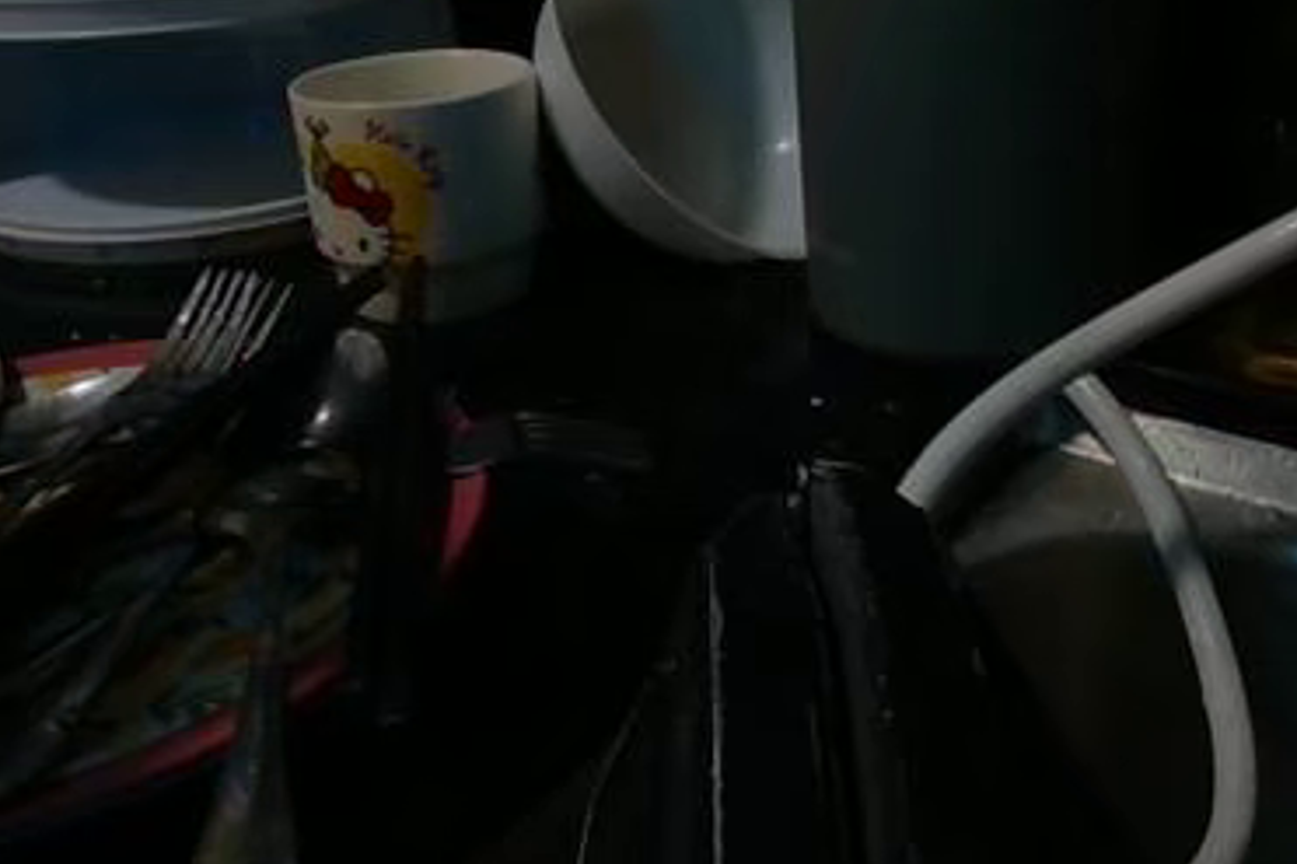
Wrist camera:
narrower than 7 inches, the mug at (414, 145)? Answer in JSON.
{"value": true}
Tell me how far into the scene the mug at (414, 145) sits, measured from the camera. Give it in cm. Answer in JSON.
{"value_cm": 45.8}
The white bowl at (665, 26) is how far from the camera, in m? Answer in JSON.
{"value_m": 0.540}
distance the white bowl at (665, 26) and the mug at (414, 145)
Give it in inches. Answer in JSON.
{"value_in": 4.9}
